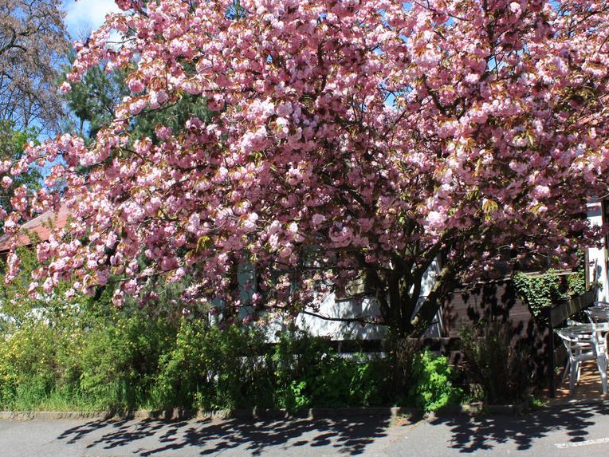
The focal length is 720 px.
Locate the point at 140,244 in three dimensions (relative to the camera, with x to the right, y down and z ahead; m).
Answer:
(-1.80, 0.17, 7.97)

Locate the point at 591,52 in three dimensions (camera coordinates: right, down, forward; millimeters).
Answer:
(3202, -1969, 7905)

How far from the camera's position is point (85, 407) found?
439 inches

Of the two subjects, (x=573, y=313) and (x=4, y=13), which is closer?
(x=573, y=313)

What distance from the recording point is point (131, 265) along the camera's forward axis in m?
8.34

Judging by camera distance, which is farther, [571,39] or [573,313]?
[573,313]

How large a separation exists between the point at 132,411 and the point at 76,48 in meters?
5.18

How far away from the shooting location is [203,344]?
34.5ft

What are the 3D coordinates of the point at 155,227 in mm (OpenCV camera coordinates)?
(-1613, -10, 7886)

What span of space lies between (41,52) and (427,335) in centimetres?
1897

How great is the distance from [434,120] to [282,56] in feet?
5.96

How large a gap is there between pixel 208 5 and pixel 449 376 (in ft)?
17.7

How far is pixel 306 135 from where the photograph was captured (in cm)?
728

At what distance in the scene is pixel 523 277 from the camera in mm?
14814

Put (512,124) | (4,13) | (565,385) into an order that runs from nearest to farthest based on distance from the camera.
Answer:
(512,124), (565,385), (4,13)

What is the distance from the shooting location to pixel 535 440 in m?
7.27

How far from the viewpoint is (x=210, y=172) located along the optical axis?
24.6 feet

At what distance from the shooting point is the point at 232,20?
8.56m

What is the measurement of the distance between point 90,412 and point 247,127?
6.03 metres

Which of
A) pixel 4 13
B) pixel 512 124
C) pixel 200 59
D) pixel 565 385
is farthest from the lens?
pixel 4 13

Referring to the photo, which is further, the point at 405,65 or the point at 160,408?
the point at 160,408

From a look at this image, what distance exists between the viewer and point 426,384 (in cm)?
881

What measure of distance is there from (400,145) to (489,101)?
219 cm
